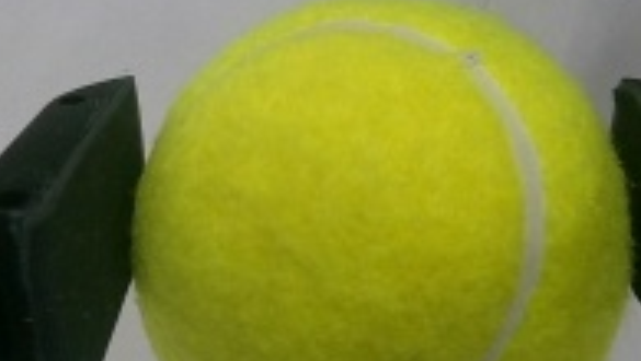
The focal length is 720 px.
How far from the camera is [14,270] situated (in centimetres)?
7.4

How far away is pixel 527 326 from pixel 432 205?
1.6cm

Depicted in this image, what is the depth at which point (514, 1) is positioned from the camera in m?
0.242

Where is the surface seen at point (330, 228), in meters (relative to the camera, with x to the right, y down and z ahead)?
(0.001, 0.005, 0.069)

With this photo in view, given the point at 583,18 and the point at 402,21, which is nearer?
the point at 402,21

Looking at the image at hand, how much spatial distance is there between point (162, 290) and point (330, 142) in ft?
0.088

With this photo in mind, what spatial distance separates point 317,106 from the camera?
0.072m

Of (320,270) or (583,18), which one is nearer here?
(320,270)

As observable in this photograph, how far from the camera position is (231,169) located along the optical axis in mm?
73

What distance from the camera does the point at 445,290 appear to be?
69 mm

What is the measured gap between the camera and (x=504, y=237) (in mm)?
70

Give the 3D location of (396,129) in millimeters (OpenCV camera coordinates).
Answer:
(7, -5, 70)

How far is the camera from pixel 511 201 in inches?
2.75

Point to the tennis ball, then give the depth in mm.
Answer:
(382, 241), 68 mm

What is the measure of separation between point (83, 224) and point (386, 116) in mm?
39

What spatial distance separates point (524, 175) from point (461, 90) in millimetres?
11

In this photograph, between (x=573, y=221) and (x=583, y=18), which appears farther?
(x=583, y=18)

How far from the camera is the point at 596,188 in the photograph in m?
0.077
